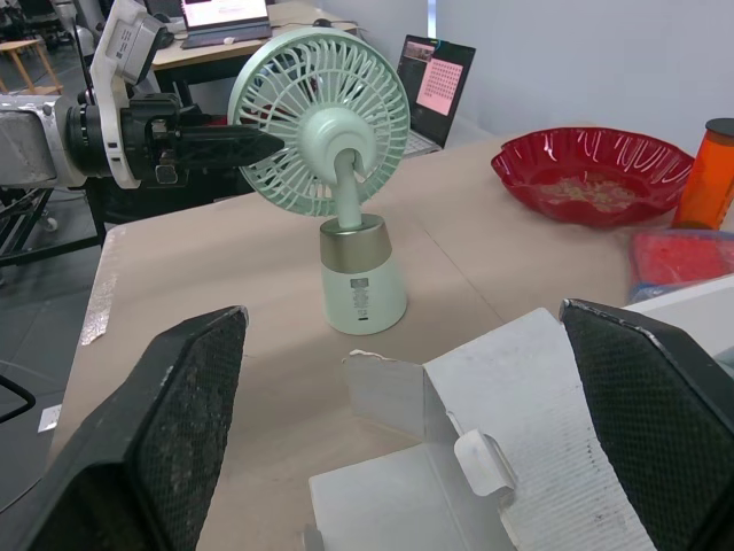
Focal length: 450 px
is the red bowl near (x=595, y=172) nearer to camera compared to the box near (x=516, y=435)
(Y/N)
=> N
Give the depth of the spot at pixel (x=235, y=136) relative to the camera.
=> Around 31.3 centimetres
i need the depth for the spot at pixel (x=623, y=256)
=> Around 46.6 centimetres
what is distance between the red bowl near (x=595, y=172) and the box near (x=516, y=435)
=> Around 50.7 centimetres
